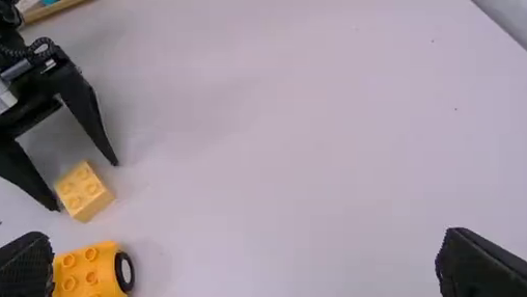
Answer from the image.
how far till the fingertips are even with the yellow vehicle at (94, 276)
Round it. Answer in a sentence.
Depth-wise, along the approach, the yellow vehicle at (94, 276) lies in front of the fingers by 5 inches.
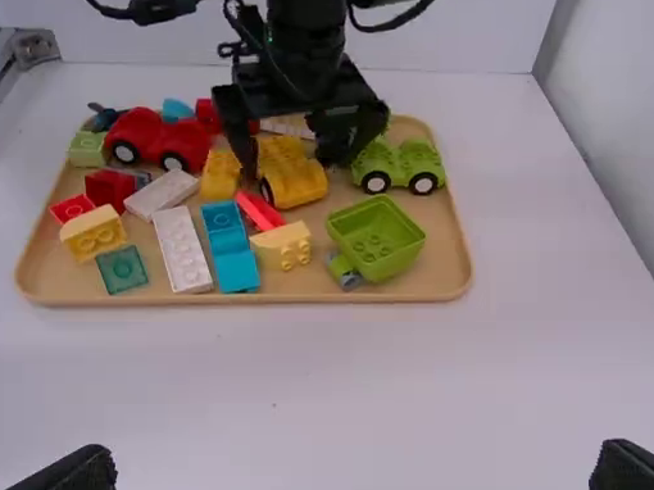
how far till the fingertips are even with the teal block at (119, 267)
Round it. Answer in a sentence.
Depth-wise, along the approach, the teal block at (119, 267) lies in front of the fingers by 12 inches.
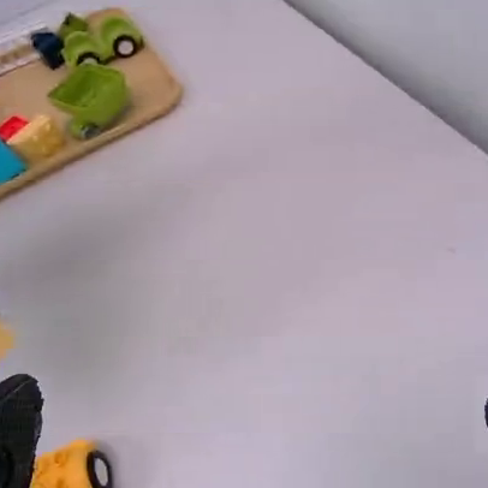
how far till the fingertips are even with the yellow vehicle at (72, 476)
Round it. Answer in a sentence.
Depth-wise, along the approach, the yellow vehicle at (72, 476) lies in front of the fingers by 5 inches.
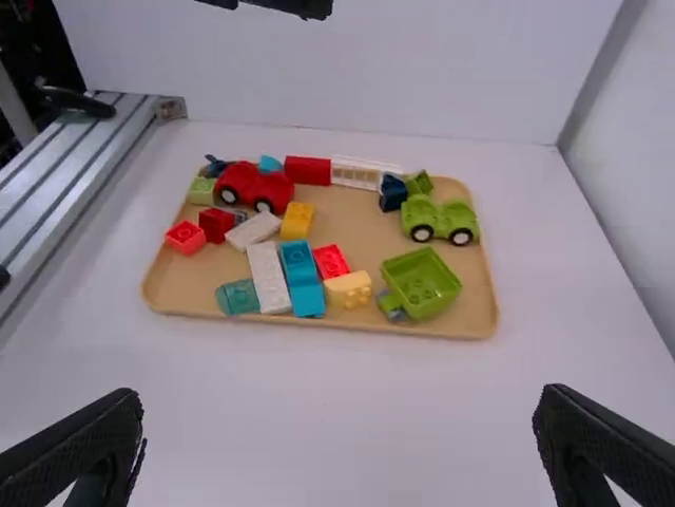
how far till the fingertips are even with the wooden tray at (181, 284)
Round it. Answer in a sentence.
Depth-wise, along the approach, the wooden tray at (181, 284) lies in front of the fingers by 13 inches.
